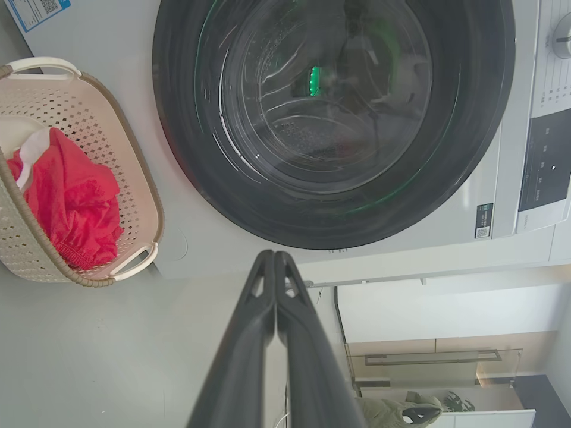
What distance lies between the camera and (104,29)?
36.1 centimetres

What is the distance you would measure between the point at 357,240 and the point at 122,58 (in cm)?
42.0

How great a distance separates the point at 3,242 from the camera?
0.282 m

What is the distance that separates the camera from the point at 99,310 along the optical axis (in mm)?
484

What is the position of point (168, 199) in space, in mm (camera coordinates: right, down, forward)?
(-207, -26, 502)

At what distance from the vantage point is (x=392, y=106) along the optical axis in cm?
39.7

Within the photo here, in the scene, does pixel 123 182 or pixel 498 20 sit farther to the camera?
pixel 123 182

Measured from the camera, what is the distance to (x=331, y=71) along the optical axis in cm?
39.4

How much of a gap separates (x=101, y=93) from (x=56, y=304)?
1.047 feet

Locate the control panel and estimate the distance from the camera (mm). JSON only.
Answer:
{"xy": [549, 160], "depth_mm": 390}

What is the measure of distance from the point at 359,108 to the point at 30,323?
543mm

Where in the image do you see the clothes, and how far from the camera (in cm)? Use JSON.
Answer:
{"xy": [72, 203], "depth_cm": 36.3}

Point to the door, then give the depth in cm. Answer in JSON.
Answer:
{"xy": [471, 118], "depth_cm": 36.0}

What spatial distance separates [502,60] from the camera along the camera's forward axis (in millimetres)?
322

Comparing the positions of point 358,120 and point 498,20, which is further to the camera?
point 358,120

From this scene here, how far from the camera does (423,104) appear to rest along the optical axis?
15.08 inches

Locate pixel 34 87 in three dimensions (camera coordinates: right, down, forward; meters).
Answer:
(-0.332, -0.168, 0.350)

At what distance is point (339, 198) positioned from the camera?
436 millimetres

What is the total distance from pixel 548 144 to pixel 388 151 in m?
0.198
